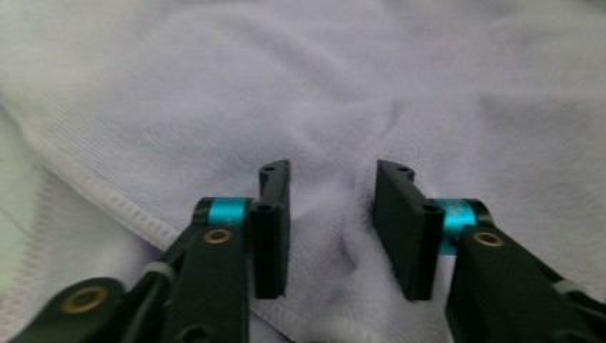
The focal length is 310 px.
Please tell me the depth of the point at [416, 69] as seen from the camera. [millimetres] Number only.
=> 179
Say which is more distant from the camera: the point at [190, 200] or the point at [280, 152].
=> point at [280, 152]
Is it more than 77 millimetres from the camera to the point at [195, 75]? Return a boolean.
=> true
